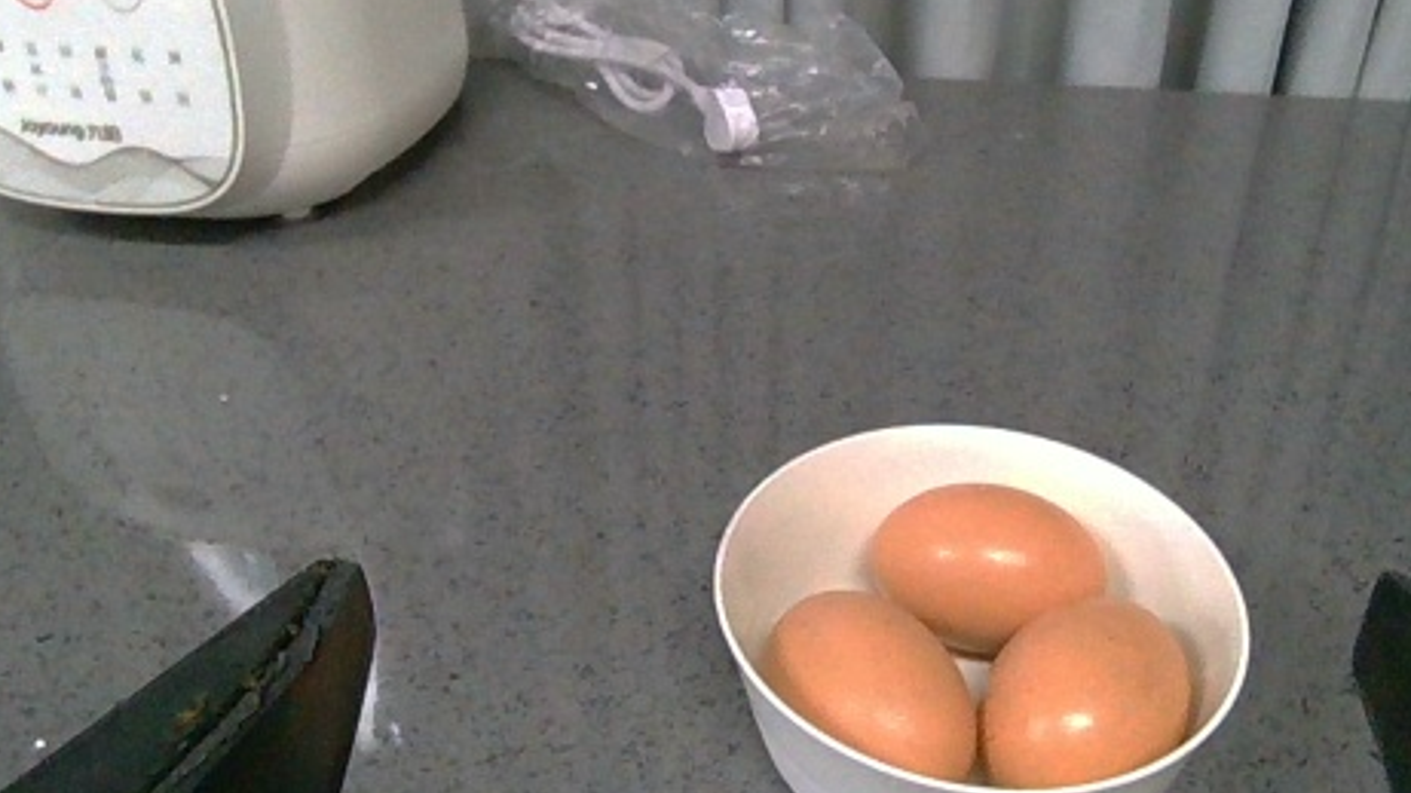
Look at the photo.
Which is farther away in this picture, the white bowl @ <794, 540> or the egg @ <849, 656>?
white bowl
